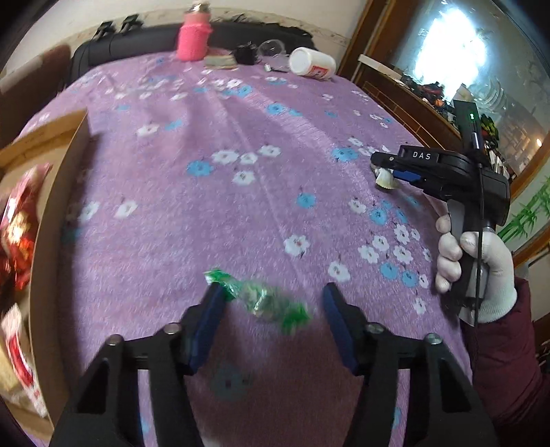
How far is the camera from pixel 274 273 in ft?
0.47

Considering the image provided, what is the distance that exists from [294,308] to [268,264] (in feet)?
0.12

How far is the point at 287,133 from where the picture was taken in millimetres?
251

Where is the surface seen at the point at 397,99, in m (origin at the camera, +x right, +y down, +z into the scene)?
(0.685, -0.729, 0.851)

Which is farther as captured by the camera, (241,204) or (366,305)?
(241,204)

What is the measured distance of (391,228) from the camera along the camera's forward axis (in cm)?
20.3

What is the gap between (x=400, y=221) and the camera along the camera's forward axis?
0.21 m

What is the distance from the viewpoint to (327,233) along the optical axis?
175 millimetres

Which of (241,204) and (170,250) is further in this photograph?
(241,204)

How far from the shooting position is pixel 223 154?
19.8 cm

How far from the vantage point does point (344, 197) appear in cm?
20.8

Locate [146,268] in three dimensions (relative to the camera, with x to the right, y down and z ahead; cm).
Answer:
(-8.3, 2.4, 11.9)

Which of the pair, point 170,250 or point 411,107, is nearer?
point 170,250

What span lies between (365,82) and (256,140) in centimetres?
138.5

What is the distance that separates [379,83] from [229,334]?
1.45m

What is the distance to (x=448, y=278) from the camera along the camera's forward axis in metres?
0.15

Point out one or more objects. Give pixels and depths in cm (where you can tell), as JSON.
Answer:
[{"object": "green-wrapped candy", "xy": [261, 297], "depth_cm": 12.5}, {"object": "tipped white jar", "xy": [311, 62], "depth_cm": 40.2}, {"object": "cardboard box", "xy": [51, 212]}, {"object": "pale packet", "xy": [385, 178], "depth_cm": 23.3}, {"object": "pink-sleeved bottle", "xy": [193, 34]}]

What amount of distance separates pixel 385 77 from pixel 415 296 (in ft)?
4.41
